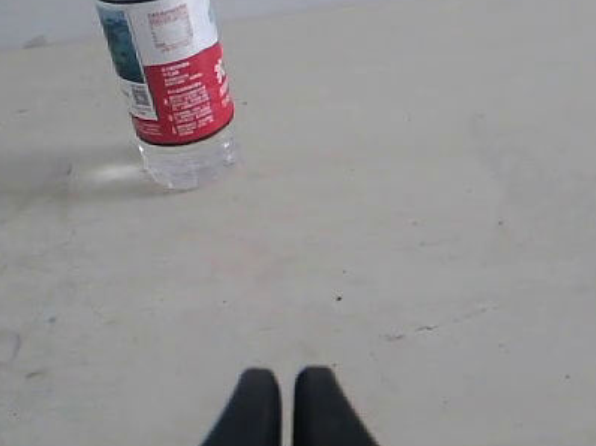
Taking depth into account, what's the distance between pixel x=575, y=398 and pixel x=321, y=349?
Looks like 10.9 cm.
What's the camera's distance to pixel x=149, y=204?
Approximately 44.8 cm.
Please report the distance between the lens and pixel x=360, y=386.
That's 31.9 cm.
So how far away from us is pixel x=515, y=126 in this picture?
46.9 cm or so.
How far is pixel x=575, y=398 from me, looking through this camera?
30.2 cm or so.
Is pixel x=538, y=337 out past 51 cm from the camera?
no
